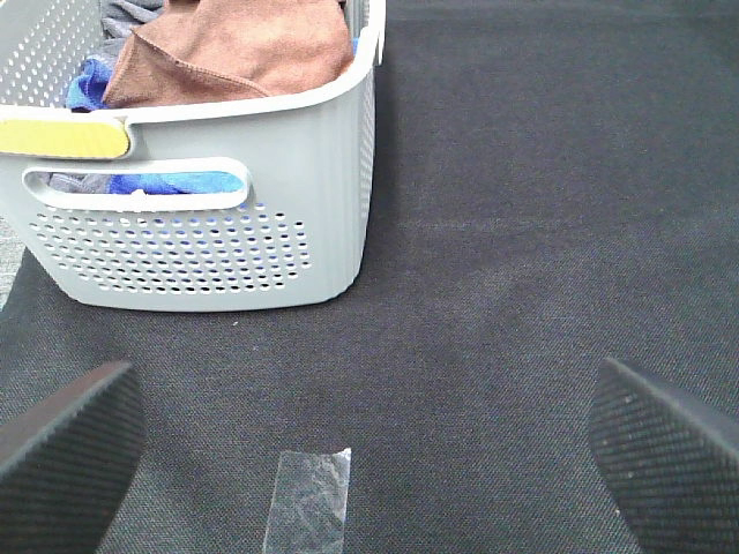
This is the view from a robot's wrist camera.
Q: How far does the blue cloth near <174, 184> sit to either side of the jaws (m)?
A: 0.135 m left, roughly.
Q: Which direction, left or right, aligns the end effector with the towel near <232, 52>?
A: The towel near <232, 52>? left.
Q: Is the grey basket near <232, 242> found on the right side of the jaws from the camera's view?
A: no
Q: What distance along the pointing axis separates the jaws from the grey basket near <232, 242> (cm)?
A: Roughly 23.4 cm.
